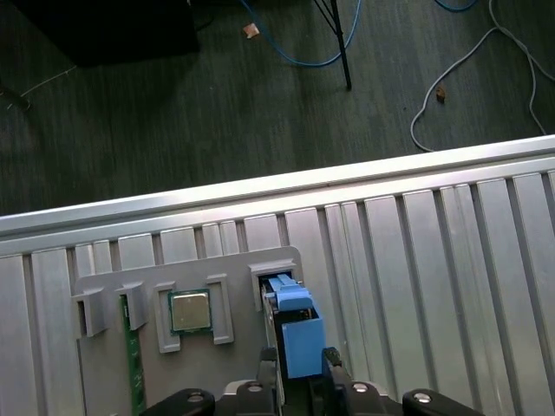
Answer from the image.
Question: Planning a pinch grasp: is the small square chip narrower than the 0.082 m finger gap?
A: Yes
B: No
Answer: A

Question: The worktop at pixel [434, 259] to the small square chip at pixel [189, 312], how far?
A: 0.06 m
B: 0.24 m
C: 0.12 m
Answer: B

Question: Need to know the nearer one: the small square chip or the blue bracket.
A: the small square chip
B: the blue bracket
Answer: B

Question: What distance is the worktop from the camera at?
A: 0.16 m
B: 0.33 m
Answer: B

